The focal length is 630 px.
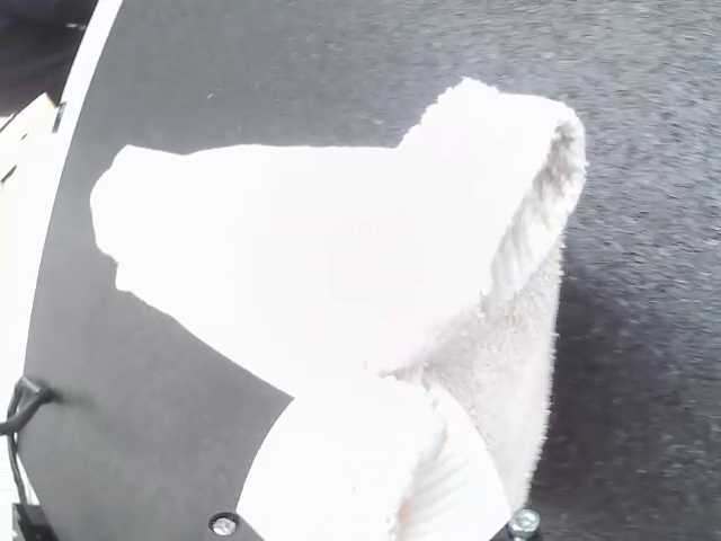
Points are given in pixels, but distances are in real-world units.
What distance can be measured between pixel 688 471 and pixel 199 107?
0.35m

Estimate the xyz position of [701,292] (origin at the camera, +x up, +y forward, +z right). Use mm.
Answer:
(-3, 157, 97)

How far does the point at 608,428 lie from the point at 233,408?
0.633 feet

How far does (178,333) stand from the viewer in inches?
13.82

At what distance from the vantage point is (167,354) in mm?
357

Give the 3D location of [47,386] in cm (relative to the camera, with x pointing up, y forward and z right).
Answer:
(-10.3, 53.4, -31.9)

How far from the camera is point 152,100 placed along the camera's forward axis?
17.38 inches

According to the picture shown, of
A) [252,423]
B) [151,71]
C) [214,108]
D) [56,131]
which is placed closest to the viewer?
[252,423]

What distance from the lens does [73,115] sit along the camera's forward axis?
0.65 metres

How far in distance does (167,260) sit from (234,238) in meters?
0.07

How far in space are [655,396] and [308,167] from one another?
0.588 feet

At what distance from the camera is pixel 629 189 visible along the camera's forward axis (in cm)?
17.8

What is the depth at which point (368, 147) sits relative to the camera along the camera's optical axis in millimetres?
261

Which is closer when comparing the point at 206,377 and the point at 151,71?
the point at 206,377

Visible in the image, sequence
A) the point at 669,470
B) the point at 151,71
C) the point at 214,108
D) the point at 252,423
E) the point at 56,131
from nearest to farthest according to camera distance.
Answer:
the point at 669,470 → the point at 252,423 → the point at 214,108 → the point at 151,71 → the point at 56,131

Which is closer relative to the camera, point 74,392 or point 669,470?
point 669,470

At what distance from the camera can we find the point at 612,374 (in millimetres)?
174

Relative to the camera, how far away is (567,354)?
18.6 centimetres

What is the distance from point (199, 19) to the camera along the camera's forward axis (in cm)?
41.2

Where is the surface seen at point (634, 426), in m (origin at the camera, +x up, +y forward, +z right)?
(-0.043, 0.165, 0.079)

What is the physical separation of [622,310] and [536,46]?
0.10m

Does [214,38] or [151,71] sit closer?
[214,38]

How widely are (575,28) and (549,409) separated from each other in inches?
5.28
